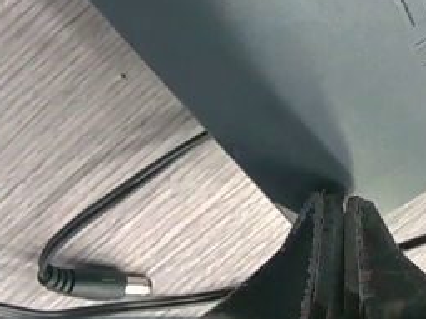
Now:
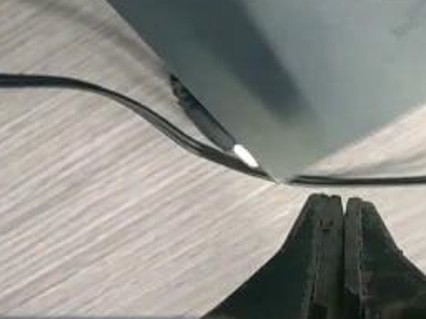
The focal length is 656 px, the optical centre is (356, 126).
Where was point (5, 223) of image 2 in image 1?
out of view
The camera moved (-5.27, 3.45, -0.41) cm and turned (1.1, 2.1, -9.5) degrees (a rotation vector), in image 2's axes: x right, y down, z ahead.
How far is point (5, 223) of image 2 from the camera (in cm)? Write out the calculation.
Same point in image 1: out of view, so can't triangulate
Depth by eye ≈ 18.3 cm
